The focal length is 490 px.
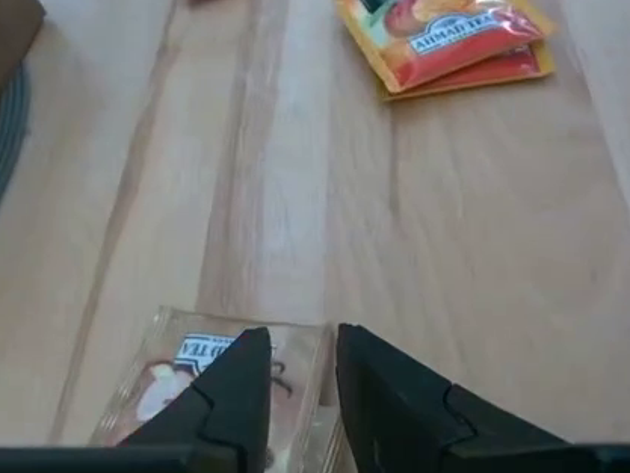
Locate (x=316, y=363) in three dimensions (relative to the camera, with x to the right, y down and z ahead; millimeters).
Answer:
(0, 38, 146)

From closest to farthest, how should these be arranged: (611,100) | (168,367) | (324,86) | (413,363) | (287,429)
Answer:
(413,363) < (287,429) < (168,367) < (611,100) < (324,86)

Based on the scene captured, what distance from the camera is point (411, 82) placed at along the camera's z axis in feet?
0.635

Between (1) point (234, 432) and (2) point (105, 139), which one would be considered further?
(2) point (105, 139)

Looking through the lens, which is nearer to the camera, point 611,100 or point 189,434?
point 189,434

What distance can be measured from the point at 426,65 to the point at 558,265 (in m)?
0.087

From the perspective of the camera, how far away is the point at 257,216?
186mm

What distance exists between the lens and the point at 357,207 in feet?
0.594

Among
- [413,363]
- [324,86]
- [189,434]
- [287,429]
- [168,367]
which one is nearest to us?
[189,434]

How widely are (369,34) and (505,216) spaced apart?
98 millimetres

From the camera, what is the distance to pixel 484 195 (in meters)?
0.175

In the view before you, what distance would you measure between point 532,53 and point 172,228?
15.2cm

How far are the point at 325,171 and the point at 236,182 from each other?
0.036 metres

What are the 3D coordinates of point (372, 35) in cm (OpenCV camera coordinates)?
(2.3, -8.4, 21.1)

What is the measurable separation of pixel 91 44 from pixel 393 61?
0.179 m

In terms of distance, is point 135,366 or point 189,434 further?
point 135,366

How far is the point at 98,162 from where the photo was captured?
8.60 inches

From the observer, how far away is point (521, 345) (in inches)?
5.80

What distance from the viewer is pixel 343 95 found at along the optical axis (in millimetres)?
212

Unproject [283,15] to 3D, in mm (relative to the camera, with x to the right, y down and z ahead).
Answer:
(-17, -111, 248)

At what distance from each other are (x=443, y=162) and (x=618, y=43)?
83 mm

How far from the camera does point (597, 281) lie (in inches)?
6.05

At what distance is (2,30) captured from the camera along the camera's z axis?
9.96 inches
